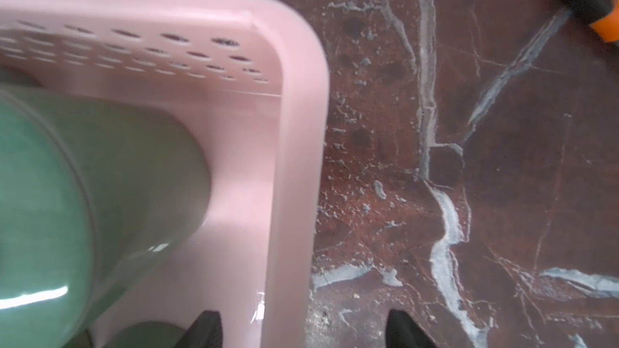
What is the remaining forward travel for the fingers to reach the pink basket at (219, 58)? 3.9 centimeters
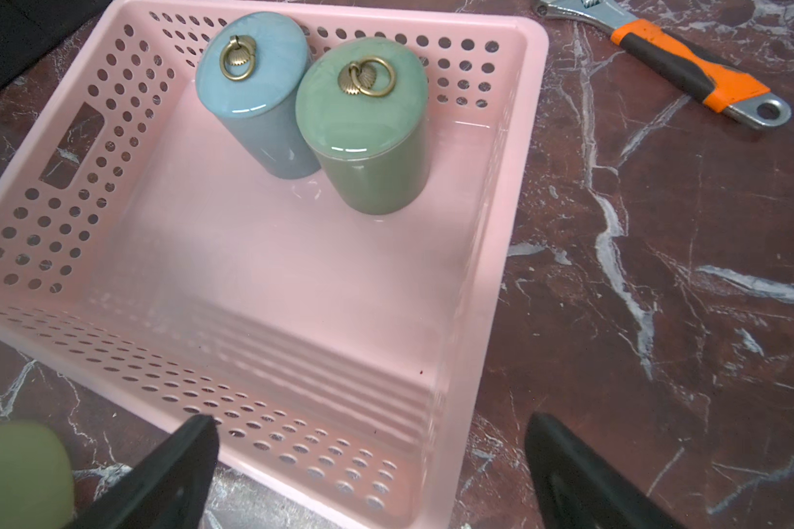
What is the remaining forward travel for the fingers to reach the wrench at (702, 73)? 19.5 centimeters
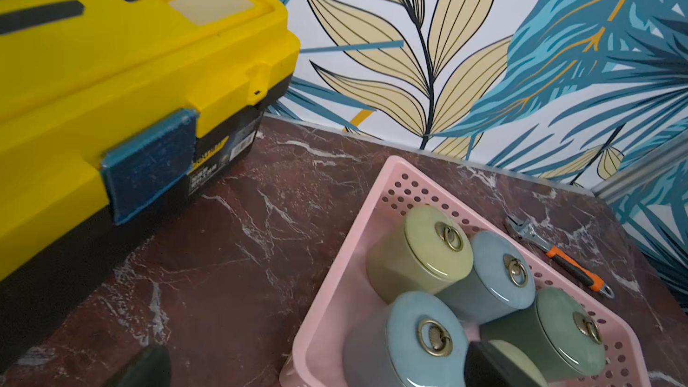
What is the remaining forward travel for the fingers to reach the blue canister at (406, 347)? 9.3 centimeters
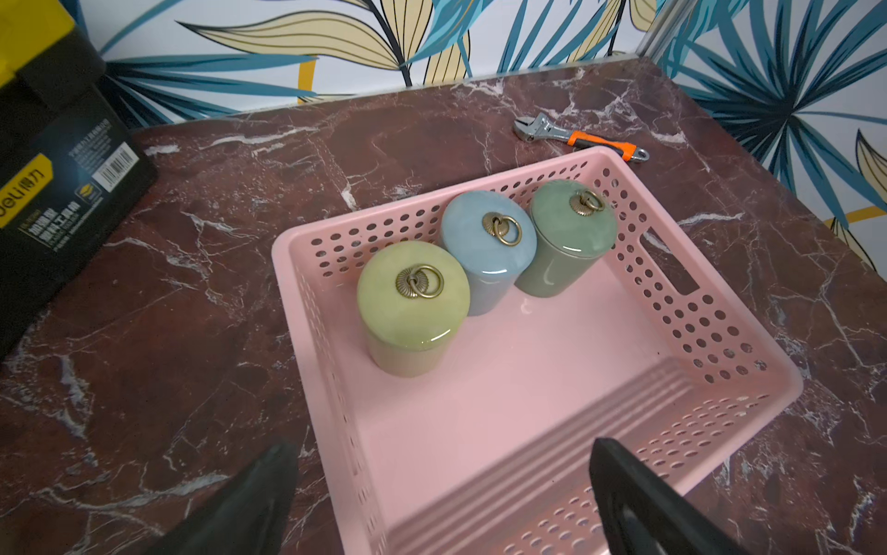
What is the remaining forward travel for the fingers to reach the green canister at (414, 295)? 11.5 centimeters
